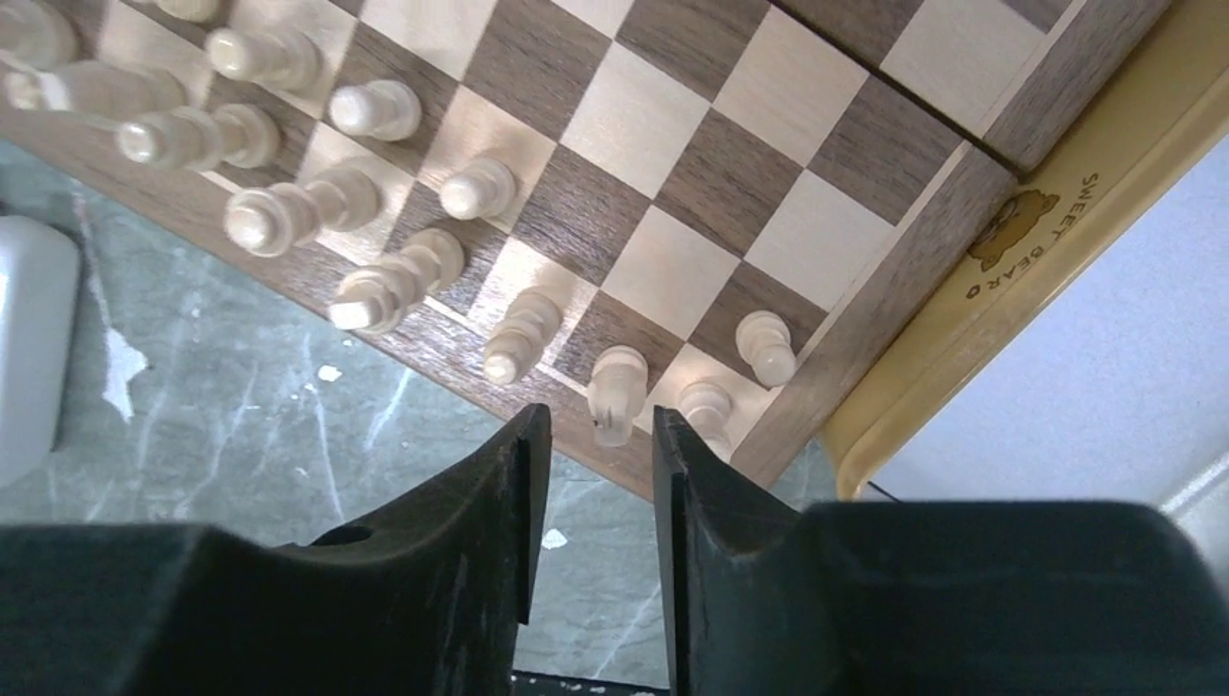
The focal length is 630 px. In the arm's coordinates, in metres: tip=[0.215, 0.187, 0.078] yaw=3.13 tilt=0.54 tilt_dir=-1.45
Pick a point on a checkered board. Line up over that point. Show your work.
Checkered board: at (731, 170)
Where the gripper would land: (616, 366)
Gap right in the image: about 0.031 m
Gap up in the image: about 0.055 m
Image right, in the arm's axes = (cos(yaw), sin(yaw)) = (cos(3.13), sin(3.13)) = (-1.000, 0.012)
Image up, in the arm's axes = (-sin(yaw), cos(yaw)) = (-0.012, -1.000)
Move = gap right * image right + gap up * image up = 0.031 * (-1.000, 0.012) + 0.055 * (-0.012, -1.000) = (-0.032, -0.055) m
Goal = tip + move = (0.215, 0.187) + (-0.032, -0.055) = (0.183, 0.132) m
Length of the move = sqrt((-0.032)^2 + (-0.055)^2) = 0.064 m
Lined up before moving (within 0.02 m)? 0.064 >= 0.02, so no
